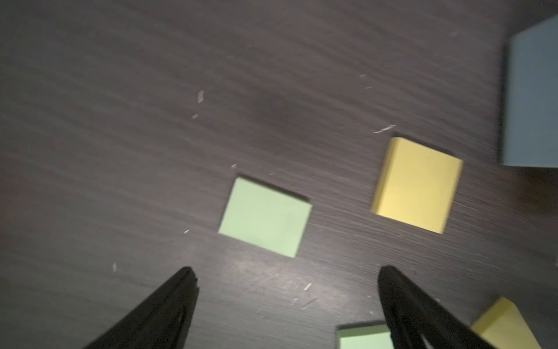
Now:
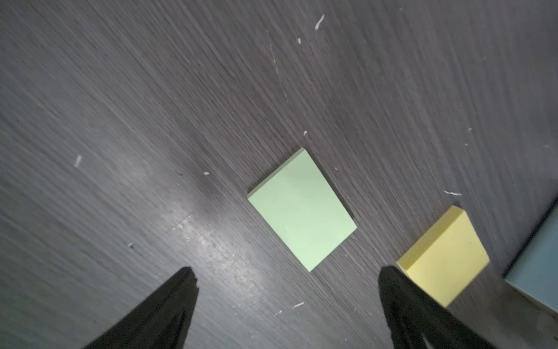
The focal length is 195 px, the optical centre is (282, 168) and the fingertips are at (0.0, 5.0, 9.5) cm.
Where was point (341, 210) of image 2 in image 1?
[290, 200]
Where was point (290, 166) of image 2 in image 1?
[235, 192]
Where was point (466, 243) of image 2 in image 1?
[424, 160]
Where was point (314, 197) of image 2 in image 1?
[263, 203]
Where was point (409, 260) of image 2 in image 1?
[377, 202]
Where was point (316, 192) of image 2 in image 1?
[261, 199]
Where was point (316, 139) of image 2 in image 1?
[244, 164]
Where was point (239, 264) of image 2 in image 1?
[243, 278]
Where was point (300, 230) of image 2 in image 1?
[267, 229]
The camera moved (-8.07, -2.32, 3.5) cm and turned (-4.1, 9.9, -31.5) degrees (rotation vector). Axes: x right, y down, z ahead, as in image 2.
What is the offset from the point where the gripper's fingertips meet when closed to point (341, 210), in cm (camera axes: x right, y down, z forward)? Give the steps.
Match in image 1: (290, 200)
Lens distortion: small
Corrected for the turn = (290, 200) rotated by (4.1, -9.9, 31.5) degrees = (244, 177)
Parallax in x = 244 - 341 = -97 px
Pixels from centre = 244 - 282 = -38 px
Depth = (focal length * move right - pixels from centre * move ahead) / parallax = (195 * (-8.07) - (-38) * 3.5) / (-97) = (-1573.65 - (-133)) / (-97) = -1440.65 / (-97) = 14.9 cm
Right of the camera: about 4.5 cm
Down from the camera: about 3.0 cm
From the fingertips = (right, down, depth) - fingertips = (4.5, 3.0, 14.9) - (0.0, 5.0, 9.5) = (4.5, -2.0, 5.4) cm
Would the fingertips close on that exact spot? no
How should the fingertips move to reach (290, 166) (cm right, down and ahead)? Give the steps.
Match in image 1: (235, 192)
Lens distortion: small
Corrected for the turn = (235, 192) rotated by (4.1, -9.9, 31.5) degrees = (197, 140)
Parallax in x = 197 - 290 = -93 px
Pixels from centre = 197 - 282 = -85 px
Depth = (focal length * move right - pixels from centre * move ahead) / parallax = (195 * (-8.07) - (-85) * 3.5) / (-93) = (-1573.65 - (-297.5)) / (-93) = -1276.15 / (-93) = 13.7 cm
Right of the camera = (x - centre x) * depth / focal length = (290 - 282) * 13.7 / 195 = 0.6 cm
Down from the camera = (y - centre y) * depth / focal length = (166 - 168) * 13.7 / 195 = -0.1 cm
From the fingertips = (right, down, depth) - fingertips = (0.6, -0.1, 13.7) - (0.0, 5.0, 9.5) = (0.6, -5.1, 4.2) cm
Would the fingertips close on that exact spot? no
